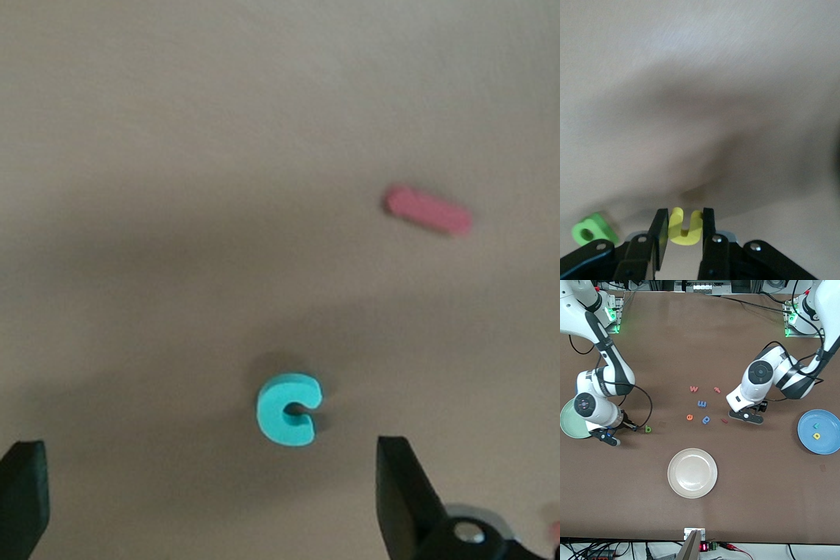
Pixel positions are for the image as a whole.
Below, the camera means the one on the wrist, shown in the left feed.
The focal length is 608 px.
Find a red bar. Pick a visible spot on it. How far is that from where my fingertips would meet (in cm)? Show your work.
Where the fingertips would meet: at (214, 456), depth ≈ 16.4 cm
Red bar: at (427, 210), depth ≈ 20.3 cm
Ahead = object depth - fingertip depth = 20.3 - 16.4 = 3.9 cm
Right of the fingertips ≈ 6.9 cm
Down from the fingertips ≈ -6.8 cm
Distance = √(ahead² + right² + down²) = √(3.9² + 6.9² + (-6.8)²) = 10.4 cm
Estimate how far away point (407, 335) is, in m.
0.217
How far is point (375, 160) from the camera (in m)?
0.205
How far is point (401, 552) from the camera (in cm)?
12.5
